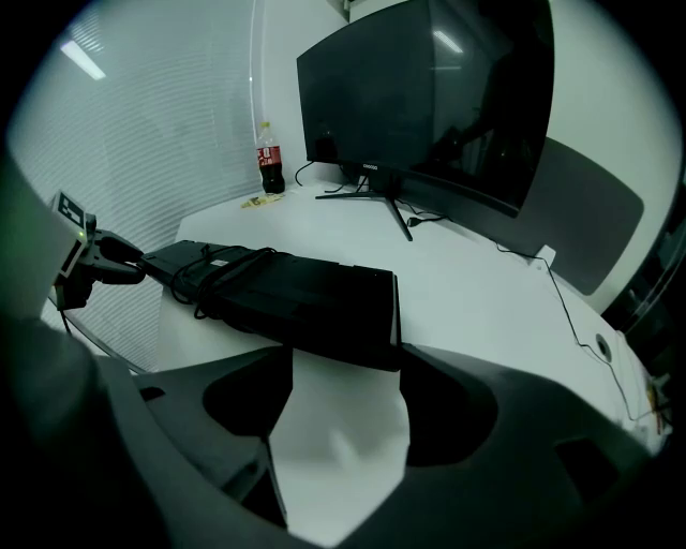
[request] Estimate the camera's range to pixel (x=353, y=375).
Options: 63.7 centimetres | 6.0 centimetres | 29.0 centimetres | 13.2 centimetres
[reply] 13.2 centimetres
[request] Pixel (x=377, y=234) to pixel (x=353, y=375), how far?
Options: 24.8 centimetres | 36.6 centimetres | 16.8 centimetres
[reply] 24.8 centimetres
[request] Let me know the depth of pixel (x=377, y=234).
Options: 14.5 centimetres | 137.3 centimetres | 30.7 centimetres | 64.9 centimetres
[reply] 30.7 centimetres
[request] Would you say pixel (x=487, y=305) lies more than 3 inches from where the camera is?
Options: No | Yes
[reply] Yes
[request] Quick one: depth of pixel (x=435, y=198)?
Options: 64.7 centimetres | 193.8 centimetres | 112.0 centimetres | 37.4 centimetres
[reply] 37.4 centimetres
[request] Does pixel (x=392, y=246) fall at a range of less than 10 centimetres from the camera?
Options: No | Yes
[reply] No
